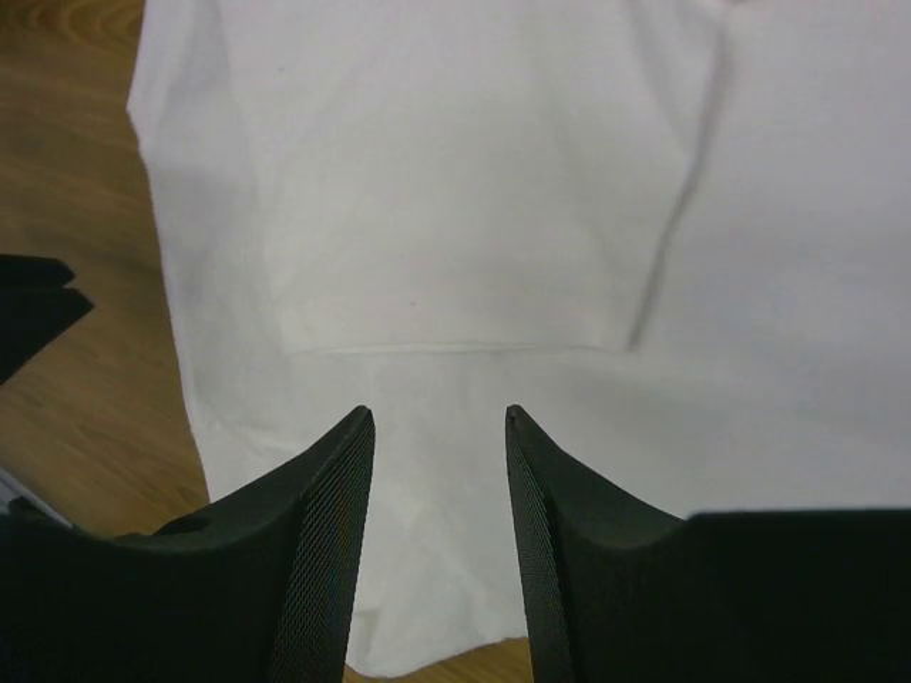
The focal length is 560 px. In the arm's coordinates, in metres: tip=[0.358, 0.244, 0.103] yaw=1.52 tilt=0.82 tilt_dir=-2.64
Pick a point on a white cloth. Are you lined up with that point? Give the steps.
White cloth: at (432, 209)
Going straight down, the gripper lands at: (549, 356)
Offset right in the image ≈ -0.052 m
Offset up in the image ≈ 0.057 m
Image right, in the arm's axes = (cos(yaw), sin(yaw)) = (cos(1.52), sin(1.52)) = (0.051, 0.999)
Image up, in the arm's axes = (-sin(yaw), cos(yaw)) = (-0.999, 0.051)
Move = offset right × image right + offset up × image up = -0.052 × (0.051, 0.999) + 0.057 × (-0.999, 0.051) = (-0.060, -0.049) m
Goal = tip + move = (0.358, 0.244) + (-0.060, -0.049) = (0.298, 0.195) m
Length of the move = √((-0.060)² + (-0.049)²) = 0.077 m
Lined up (within 0.02 m)? 0.077 ≥ 0.02, so no
